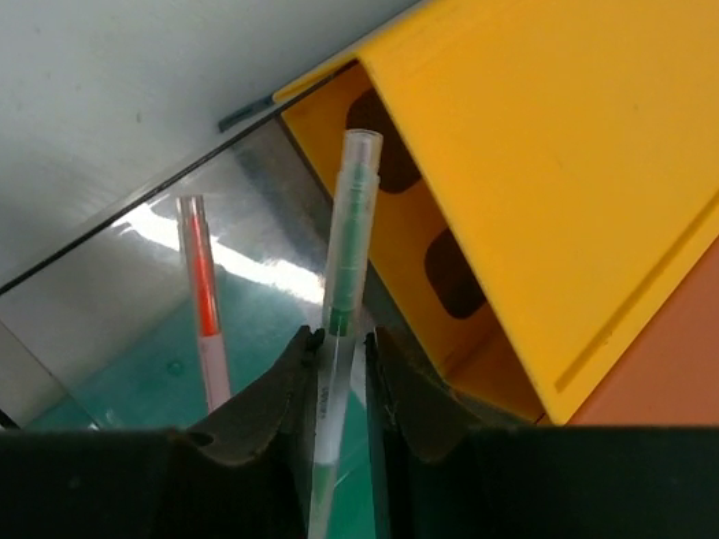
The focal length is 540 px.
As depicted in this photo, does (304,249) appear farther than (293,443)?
Yes

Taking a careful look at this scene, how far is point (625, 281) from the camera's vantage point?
23.2 centimetres

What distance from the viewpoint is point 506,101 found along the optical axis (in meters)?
0.189

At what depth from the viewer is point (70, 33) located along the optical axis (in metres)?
0.247

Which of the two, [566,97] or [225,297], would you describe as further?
[225,297]

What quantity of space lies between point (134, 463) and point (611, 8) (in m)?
0.244

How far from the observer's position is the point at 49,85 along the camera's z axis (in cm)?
24.4

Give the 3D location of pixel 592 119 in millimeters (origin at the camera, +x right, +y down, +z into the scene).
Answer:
(93, -60, 214)

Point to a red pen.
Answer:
(203, 307)

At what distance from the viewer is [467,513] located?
40 millimetres

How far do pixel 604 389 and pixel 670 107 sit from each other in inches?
5.04

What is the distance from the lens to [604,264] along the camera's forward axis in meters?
0.224

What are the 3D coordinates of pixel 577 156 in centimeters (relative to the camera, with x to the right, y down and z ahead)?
(8.5, -4.4, 21.1)

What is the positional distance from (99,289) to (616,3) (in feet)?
0.873

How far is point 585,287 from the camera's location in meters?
0.219

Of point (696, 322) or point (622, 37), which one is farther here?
point (696, 322)

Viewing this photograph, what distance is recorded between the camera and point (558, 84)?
20.2 centimetres

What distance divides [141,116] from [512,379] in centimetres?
22.1
